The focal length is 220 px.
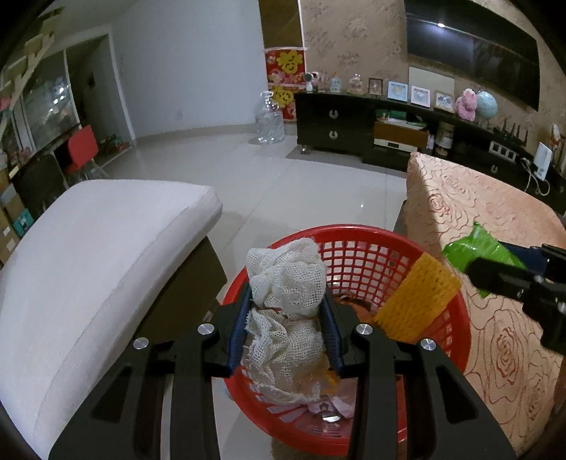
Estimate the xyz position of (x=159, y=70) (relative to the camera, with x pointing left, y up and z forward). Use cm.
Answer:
(143.9, 190.7, 168.2)

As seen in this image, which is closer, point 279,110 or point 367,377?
point 367,377

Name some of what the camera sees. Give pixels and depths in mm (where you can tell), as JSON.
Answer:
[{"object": "yellow foam net", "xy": [417, 301]}, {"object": "red plastic basket", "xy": [368, 244], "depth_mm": 222}, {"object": "dark cabinet", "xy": [333, 120], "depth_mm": 1187}, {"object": "crumpled white mesh net", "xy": [287, 276]}, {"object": "clear water jug", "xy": [271, 120]}, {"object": "white cushion", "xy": [106, 255], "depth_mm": 271}]

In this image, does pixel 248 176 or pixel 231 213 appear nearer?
pixel 231 213

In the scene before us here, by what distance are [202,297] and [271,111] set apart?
1534mm

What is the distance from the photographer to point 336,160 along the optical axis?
1345 millimetres

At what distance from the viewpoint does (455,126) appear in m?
0.949

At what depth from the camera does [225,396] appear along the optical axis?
0.458 m

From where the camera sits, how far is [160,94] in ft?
6.287

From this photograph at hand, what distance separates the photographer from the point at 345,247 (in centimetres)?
23.1

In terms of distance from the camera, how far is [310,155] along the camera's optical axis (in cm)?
142.2

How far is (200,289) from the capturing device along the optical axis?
17.76 inches

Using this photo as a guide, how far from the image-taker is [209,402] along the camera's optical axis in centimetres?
4.9

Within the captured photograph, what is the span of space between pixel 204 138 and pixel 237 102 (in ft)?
1.655

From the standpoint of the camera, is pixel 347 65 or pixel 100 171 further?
pixel 100 171

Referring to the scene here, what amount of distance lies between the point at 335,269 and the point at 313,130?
4.105ft

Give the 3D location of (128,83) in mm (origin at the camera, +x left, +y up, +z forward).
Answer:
(2126, 2098, 1881)

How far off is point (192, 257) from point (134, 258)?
14.5 centimetres
